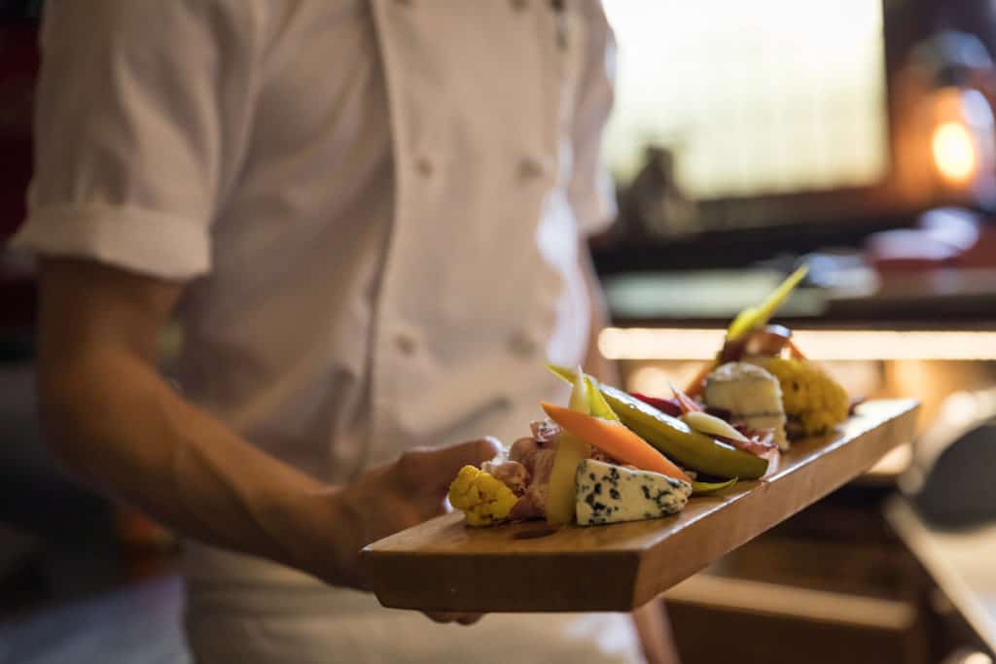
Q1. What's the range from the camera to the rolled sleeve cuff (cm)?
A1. 143cm

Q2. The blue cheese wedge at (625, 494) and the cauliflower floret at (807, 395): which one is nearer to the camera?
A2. the blue cheese wedge

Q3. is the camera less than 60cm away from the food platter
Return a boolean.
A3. false

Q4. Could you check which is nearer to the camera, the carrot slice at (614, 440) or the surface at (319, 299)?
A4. the carrot slice at (614, 440)

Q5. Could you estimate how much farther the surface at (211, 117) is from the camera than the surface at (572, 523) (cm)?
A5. 36cm

